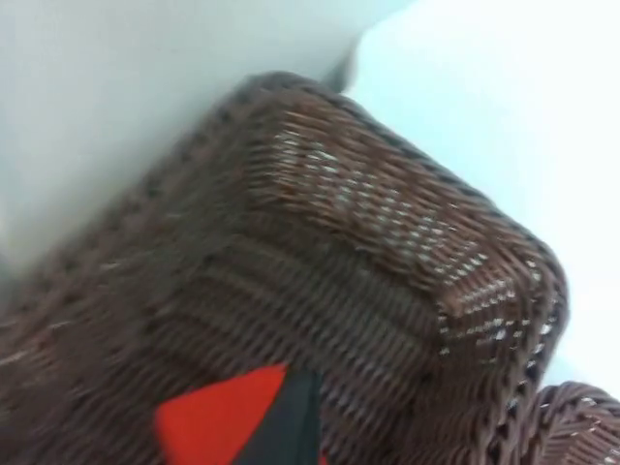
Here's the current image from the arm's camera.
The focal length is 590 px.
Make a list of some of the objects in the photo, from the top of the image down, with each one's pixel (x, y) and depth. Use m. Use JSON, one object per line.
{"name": "brown wicker basket", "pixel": [294, 228], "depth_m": 0.330}
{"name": "brown wicker basket", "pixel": [572, 423], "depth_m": 0.273}
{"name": "red object", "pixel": [209, 424], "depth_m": 0.220}

